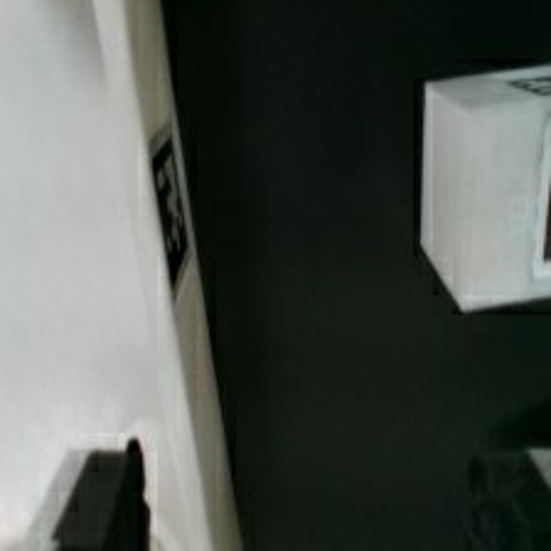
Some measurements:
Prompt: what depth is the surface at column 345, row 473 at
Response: About 14.8 centimetres

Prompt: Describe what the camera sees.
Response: A large white surface with a black-and-white square marker on its edge fills the left side. A white box-like object sits on the right against a dark, plain background. Dark gripper parts show at the bottom corners.

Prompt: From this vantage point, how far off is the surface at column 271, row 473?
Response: About 14.7 centimetres

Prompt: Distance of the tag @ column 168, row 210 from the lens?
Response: About 10.4 centimetres

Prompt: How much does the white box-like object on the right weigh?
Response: The photo can't tell.

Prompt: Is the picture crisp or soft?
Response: Soft and slightly blurry.

